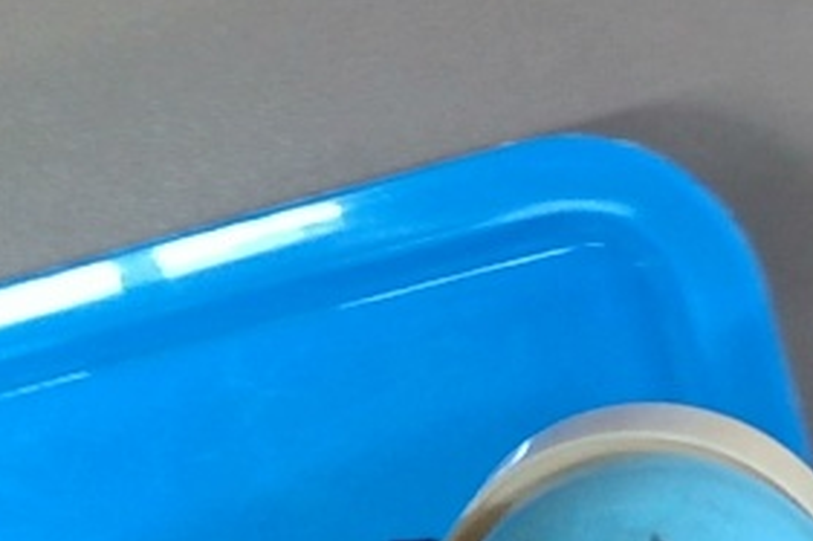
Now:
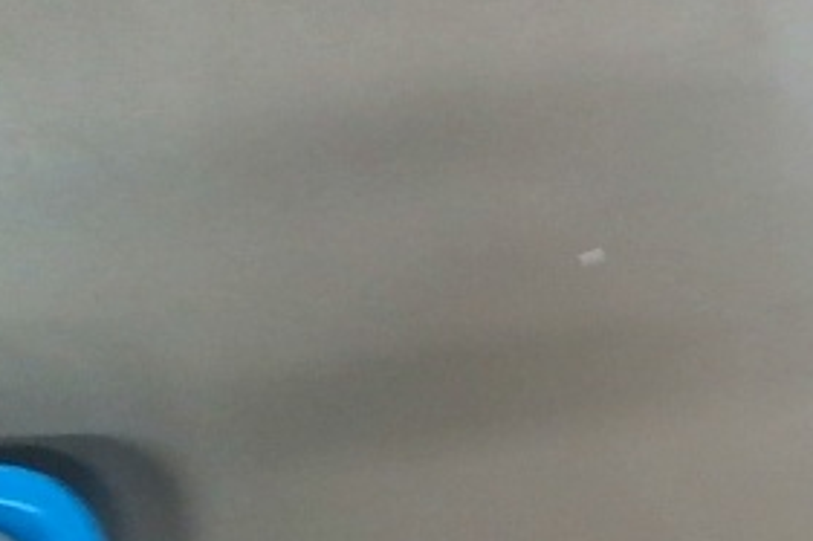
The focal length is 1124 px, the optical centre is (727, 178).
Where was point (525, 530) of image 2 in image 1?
out of view
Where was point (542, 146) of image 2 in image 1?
out of view
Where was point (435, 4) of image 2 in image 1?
out of view
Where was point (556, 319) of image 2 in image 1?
out of view
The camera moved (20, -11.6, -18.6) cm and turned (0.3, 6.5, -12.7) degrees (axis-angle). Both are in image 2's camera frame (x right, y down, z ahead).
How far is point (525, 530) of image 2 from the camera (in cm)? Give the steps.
Match in image 1: out of view, so can't triangulate
Estimated depth ≈ 42.7 cm
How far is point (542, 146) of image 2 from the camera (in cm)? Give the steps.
Match in image 1: out of view, so can't triangulate
Estimated depth ≈ 41.3 cm
